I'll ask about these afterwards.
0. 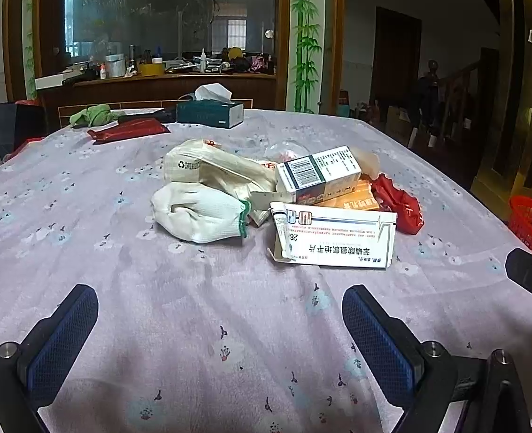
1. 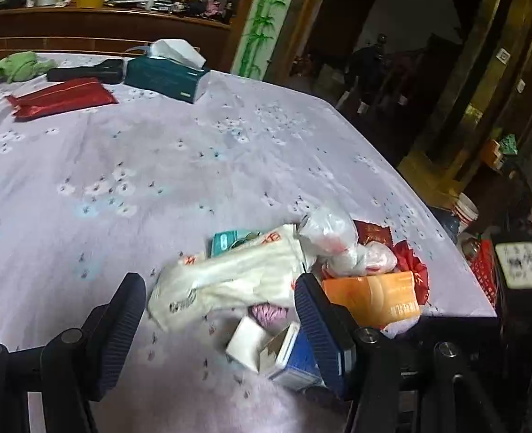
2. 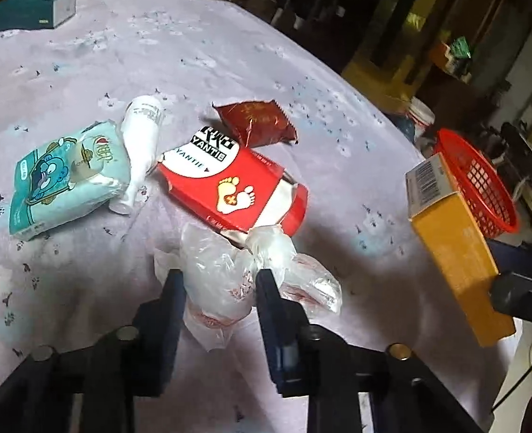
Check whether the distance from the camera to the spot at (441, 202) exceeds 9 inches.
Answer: no
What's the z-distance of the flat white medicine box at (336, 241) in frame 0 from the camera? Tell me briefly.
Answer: Depth: 9.9 inches.
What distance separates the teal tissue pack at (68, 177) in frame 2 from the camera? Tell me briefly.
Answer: Roughly 4.7 inches from the viewpoint.
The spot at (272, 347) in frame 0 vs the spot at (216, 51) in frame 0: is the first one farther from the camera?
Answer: no
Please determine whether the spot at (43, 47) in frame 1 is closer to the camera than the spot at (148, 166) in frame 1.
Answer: no
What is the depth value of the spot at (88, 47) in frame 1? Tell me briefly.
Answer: Roughly 29.6 inches from the viewpoint.
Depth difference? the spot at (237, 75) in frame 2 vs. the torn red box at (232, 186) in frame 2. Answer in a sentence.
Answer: That's about 5.8 inches.
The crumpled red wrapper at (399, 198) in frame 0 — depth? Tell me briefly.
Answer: 13.1 inches.
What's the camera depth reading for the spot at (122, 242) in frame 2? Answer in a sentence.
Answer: It's roughly 5.9 inches from the lens.
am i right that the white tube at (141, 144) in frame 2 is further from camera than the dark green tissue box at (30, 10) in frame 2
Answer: no
